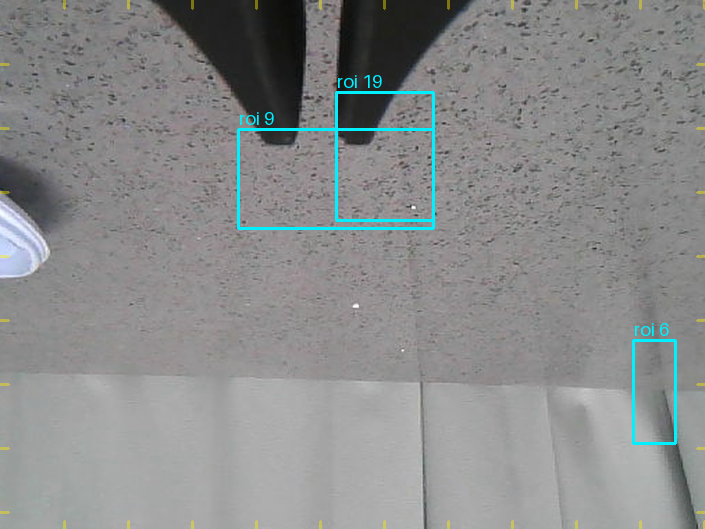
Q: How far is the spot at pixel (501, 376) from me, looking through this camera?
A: about 24.8 inches
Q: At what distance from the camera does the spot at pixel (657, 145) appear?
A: about 11.6 inches
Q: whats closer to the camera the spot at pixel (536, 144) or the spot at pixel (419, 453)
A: the spot at pixel (536, 144)
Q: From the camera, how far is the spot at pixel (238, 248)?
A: about 14.9 inches
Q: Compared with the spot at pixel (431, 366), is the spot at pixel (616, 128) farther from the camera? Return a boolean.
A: false
